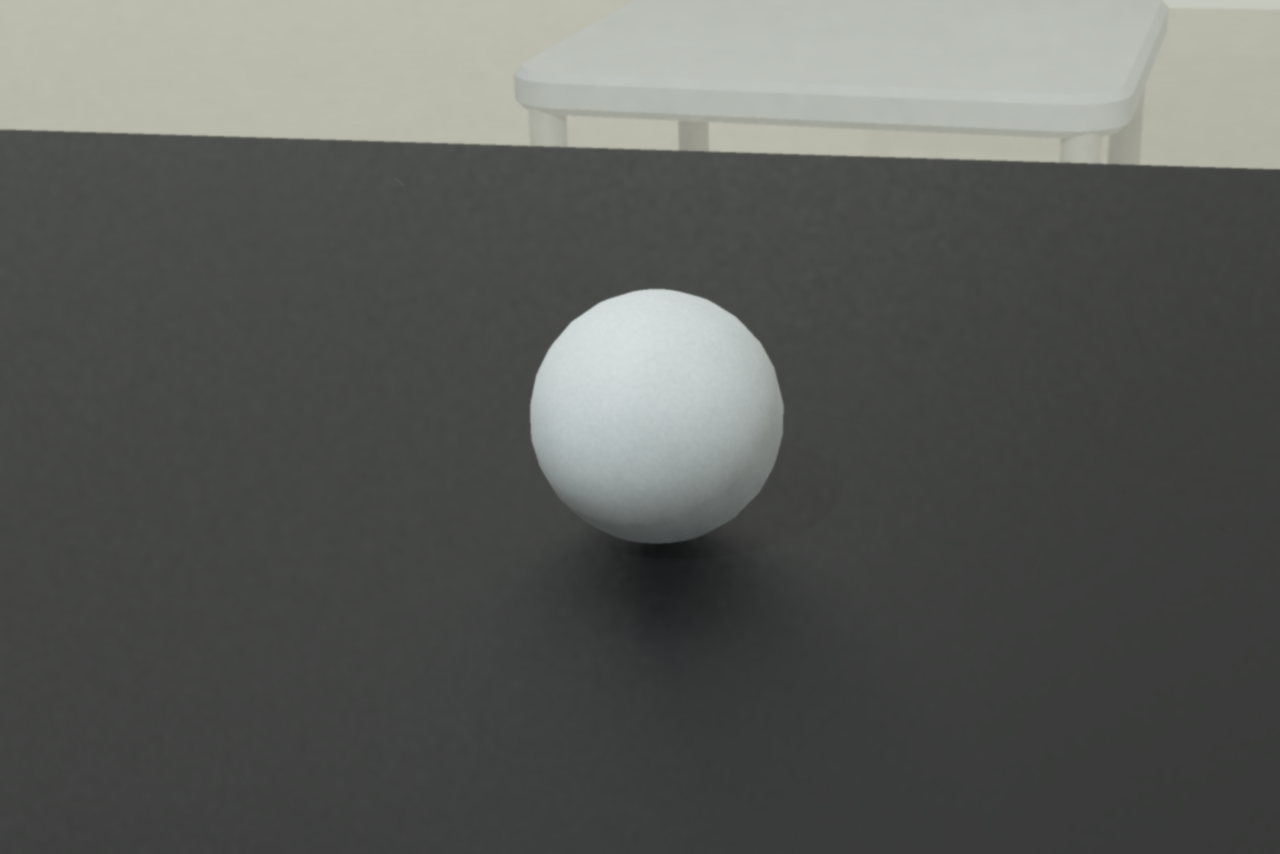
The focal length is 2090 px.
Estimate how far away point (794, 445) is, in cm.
39.8
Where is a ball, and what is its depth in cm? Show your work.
Location: (656, 416)
Opposite edges: (565, 329), (747, 503)
Apparent span = √((747 − 565)² + (503 − 329)²) = 252 px
Physical span ≈ 4.2 cm
Depth = focal length × physical span / apparent span = 2090 × 4.2 / 252 = 34.8 cm
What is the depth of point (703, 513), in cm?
34.2
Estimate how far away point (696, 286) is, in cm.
49.5
